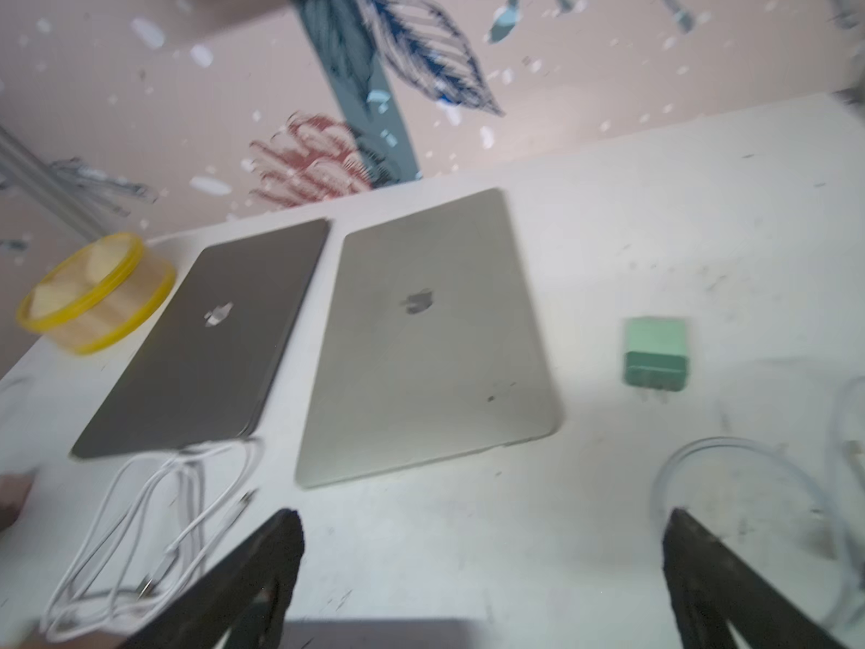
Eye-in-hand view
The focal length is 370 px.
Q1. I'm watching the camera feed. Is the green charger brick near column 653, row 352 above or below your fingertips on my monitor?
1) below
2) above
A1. 2

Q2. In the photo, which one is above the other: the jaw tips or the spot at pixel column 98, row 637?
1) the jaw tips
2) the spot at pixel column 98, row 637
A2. 1

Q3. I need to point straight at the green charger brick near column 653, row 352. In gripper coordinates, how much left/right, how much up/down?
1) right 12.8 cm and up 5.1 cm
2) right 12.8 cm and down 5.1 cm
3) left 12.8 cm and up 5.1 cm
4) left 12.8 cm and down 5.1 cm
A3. 2

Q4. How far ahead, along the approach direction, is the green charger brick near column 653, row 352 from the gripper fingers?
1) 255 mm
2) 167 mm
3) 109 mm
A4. 2

